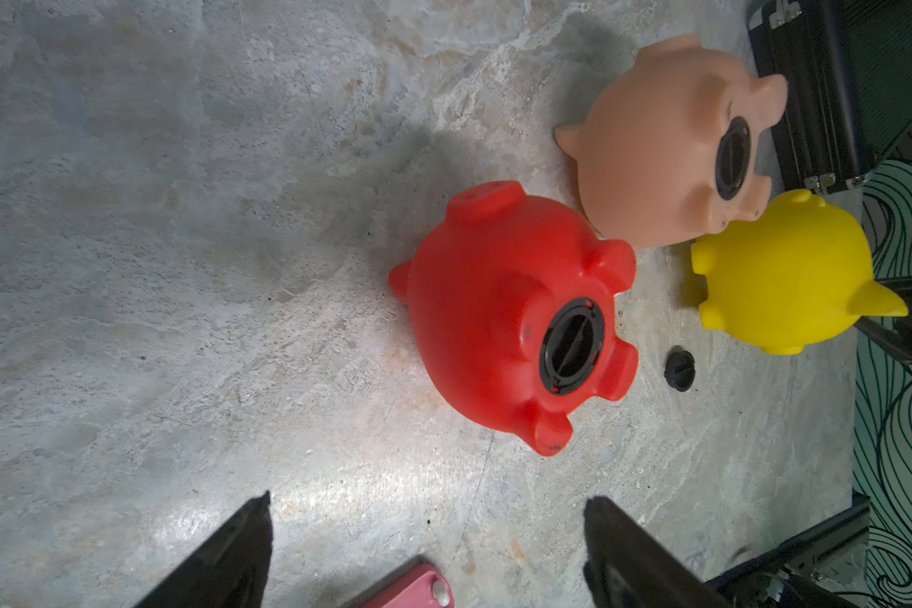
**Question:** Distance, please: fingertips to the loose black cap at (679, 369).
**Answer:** 0.345 metres

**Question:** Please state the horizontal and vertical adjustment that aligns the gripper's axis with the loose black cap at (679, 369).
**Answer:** 0.248 metres right, 0.108 metres down

